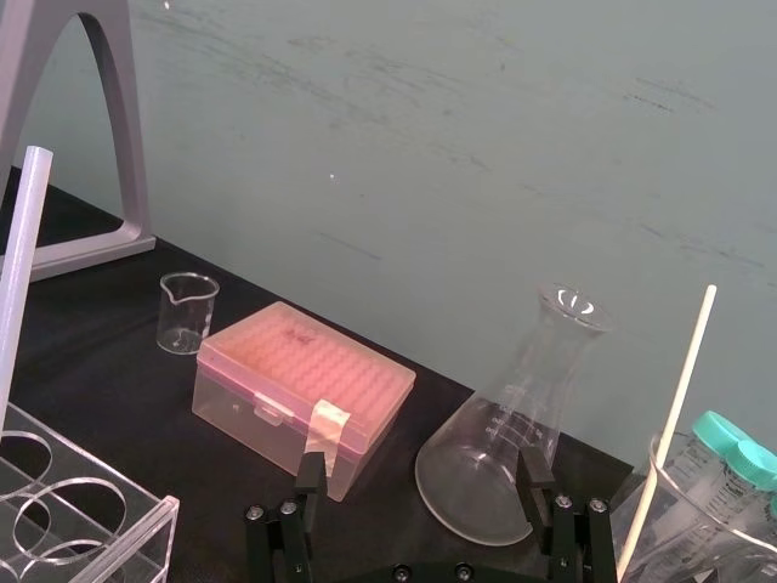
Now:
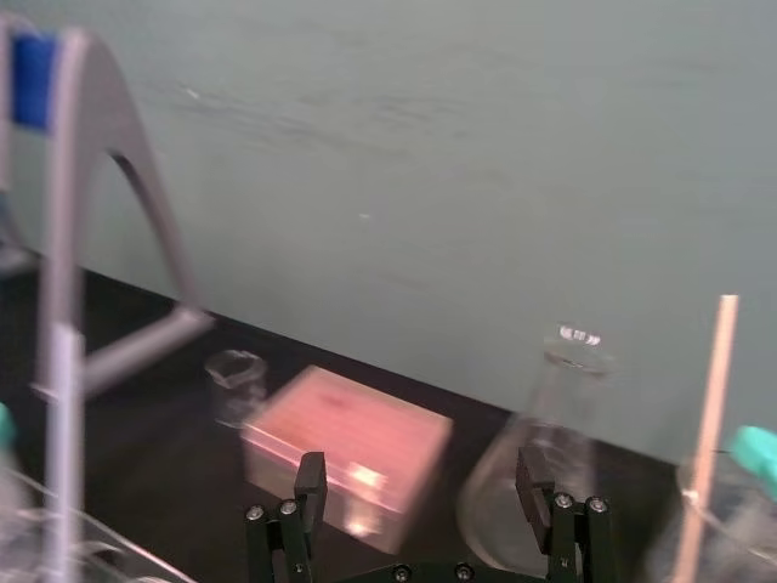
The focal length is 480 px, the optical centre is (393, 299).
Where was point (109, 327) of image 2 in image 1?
hidden
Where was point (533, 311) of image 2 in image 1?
[484, 302]
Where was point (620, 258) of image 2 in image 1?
[576, 263]
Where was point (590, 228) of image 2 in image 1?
[554, 230]
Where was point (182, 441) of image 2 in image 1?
[113, 357]
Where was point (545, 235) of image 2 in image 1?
[511, 228]
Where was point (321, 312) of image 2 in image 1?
[265, 270]
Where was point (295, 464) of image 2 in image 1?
[253, 396]
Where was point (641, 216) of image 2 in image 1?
[603, 227]
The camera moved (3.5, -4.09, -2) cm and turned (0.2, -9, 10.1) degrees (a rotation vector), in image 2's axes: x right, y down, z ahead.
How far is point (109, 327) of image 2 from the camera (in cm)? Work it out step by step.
In image 1: hidden, so can't triangulate
Estimated depth ≈ 50.0 cm
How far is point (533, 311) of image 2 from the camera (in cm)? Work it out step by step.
In image 1: (484, 302)
Lens distortion: small
Corrected for the turn = (484, 302) rotated by (-0.2, 9, -10.1) degrees = (564, 280)
Shift in x = 564 - 533 = 31 px
Pixels from centre = 564 - 393 = 171 px
Depth = (focal length × move right - pixels from centre × move ahead) / shift = (480 × 3.5 - 171 × (-2)) / 31 = (1680 - (-342)) / 31 = 2022 / 31 = 65.2 cm
